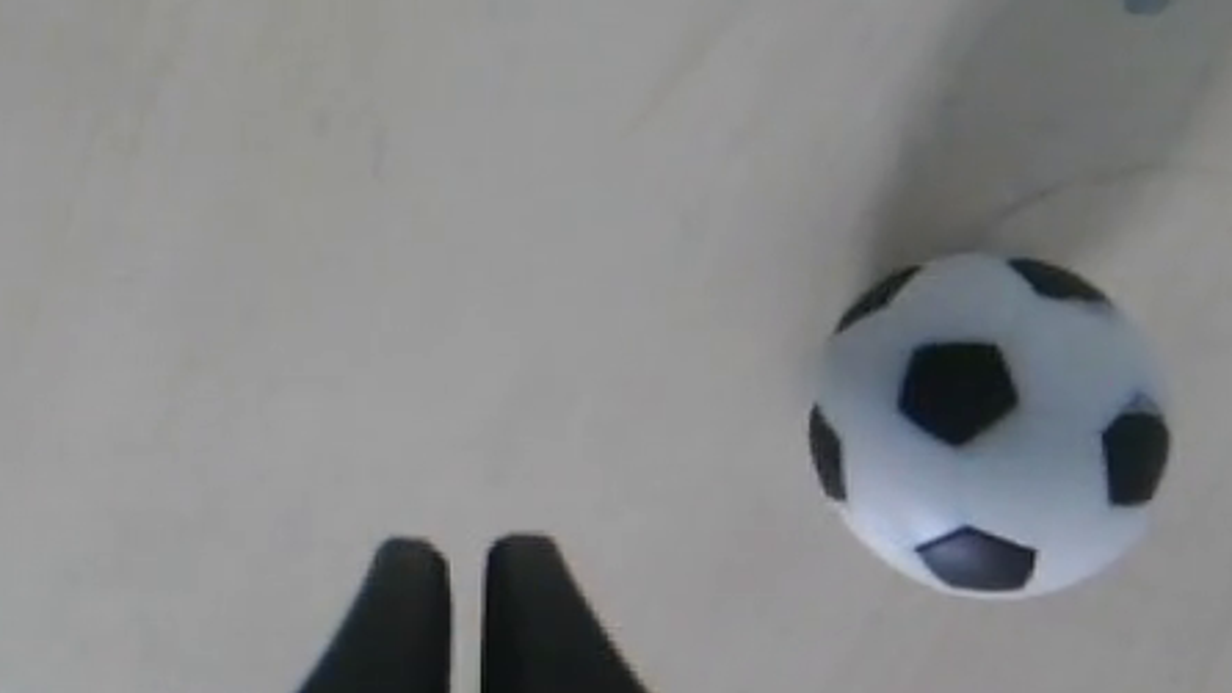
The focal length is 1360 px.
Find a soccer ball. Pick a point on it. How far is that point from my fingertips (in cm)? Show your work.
Where the fingertips would meet: at (478, 637), depth ~ 12.0 cm
Soccer ball: at (990, 434), depth ~ 12.6 cm
Forward = object depth - fingertip depth = 12.6 - 12.0 = 0.6 cm
Right of the fingertips ~ 4.7 cm
Down from the fingertips ~ -1.7 cm
Total distance = sqrt(forward**2 + right**2 + down**2) = sqrt(0.6**2 + 4.7**2 + (-1.7)**2) = 5.0 cm
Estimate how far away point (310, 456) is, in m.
0.156
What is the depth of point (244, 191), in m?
0.143
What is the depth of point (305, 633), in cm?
16.6
